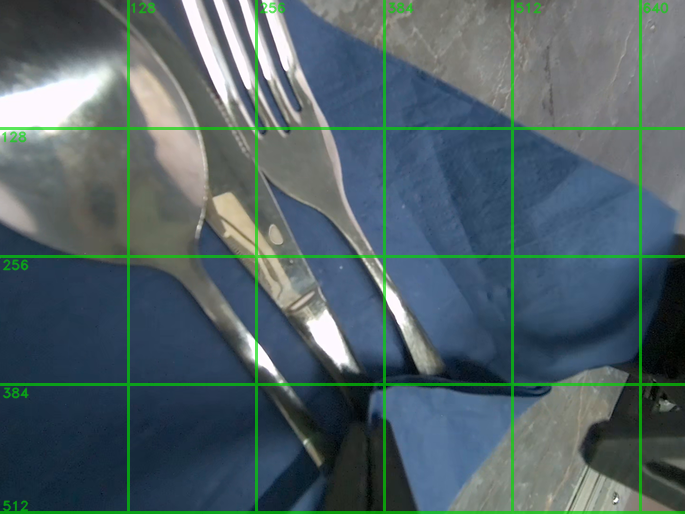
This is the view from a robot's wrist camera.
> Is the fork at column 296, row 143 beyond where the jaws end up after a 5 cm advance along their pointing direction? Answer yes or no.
no
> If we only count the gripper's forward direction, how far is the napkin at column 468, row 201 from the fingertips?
About 4.7 cm.
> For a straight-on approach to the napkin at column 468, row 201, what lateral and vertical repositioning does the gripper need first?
That's 3.9 cm right and 5.4 cm up.
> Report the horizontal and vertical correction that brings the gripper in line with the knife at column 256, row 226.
Go 2.5 cm left and 5.9 cm up.
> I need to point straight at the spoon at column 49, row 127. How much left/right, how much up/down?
5.4 cm left and 8.2 cm up, roughly.
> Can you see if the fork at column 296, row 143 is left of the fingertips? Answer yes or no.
yes
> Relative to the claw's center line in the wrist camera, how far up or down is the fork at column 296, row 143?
It's 7.6 cm up.
